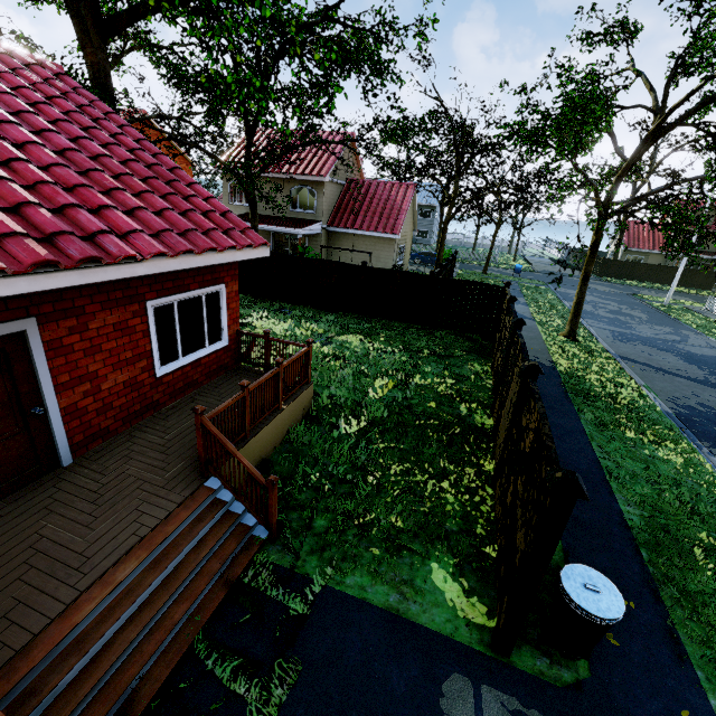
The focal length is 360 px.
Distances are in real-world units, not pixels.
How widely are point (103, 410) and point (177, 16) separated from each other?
12298mm

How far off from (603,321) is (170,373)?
78.0 feet

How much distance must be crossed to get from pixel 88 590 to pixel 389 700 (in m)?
3.32

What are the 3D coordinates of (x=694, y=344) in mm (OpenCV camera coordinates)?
(17695, -736, 18844)

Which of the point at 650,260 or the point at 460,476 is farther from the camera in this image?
the point at 650,260

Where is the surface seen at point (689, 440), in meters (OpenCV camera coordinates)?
(8.95, 2.22, 9.66)

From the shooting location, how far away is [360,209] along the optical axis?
25.3 m

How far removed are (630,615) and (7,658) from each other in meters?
7.04

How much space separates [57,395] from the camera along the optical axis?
4.96 m

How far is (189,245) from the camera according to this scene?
19.1 ft

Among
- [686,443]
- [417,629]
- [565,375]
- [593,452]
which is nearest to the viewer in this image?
[417,629]

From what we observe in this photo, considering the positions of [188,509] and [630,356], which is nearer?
[188,509]

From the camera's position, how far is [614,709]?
3896 millimetres

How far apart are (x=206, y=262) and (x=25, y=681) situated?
5468 millimetres

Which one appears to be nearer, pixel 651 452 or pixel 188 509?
pixel 188 509

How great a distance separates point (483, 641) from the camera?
14.3 ft

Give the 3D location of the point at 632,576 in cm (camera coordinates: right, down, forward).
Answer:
(418, 333, 545)

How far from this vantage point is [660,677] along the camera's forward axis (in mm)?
4227

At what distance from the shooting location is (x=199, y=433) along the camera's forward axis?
16.3 ft

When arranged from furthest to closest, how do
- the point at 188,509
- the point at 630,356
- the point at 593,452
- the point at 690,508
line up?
the point at 630,356
the point at 593,452
the point at 690,508
the point at 188,509

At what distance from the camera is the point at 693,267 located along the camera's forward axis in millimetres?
44250

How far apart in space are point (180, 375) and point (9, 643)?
450 centimetres

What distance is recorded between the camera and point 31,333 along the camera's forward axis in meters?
4.47
